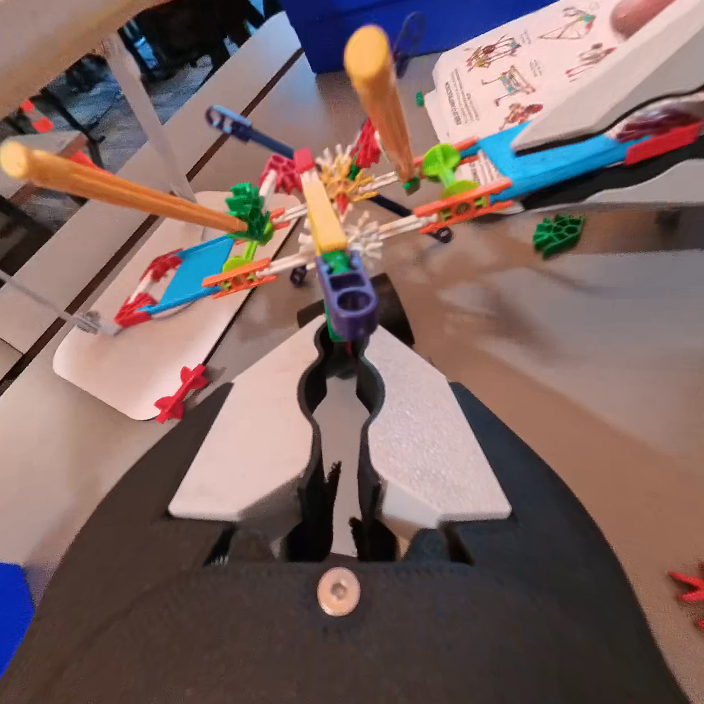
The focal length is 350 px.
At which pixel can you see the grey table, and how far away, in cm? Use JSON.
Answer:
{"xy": [554, 386], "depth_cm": 17.0}

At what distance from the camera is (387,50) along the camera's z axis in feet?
0.240

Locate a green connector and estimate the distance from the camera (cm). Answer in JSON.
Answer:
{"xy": [558, 232], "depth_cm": 20.5}

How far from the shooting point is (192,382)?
0.226m

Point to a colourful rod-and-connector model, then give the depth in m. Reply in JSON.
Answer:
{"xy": [322, 217], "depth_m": 0.128}

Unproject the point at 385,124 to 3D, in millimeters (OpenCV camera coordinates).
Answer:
(9, -62, 95)

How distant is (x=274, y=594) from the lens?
0.159 ft

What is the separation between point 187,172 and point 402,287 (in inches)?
13.45

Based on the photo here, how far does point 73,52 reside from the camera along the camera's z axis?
17.3cm

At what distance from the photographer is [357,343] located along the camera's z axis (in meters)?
0.117

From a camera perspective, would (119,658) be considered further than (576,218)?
No

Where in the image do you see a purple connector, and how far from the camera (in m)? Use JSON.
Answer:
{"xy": [349, 297], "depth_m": 0.106}

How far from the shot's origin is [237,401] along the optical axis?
0.288 ft

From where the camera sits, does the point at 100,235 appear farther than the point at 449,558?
Yes

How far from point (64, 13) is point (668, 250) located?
0.324m

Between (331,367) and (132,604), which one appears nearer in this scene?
(132,604)

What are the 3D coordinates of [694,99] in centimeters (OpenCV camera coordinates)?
(13.4, -9.9, 13.9)

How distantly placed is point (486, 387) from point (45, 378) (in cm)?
35.5

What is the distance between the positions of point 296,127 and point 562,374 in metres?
0.371

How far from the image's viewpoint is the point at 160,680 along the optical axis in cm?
4.1

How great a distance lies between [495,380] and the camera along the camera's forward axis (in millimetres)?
180

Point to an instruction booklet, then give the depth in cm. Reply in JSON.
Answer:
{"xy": [510, 74], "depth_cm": 26.9}
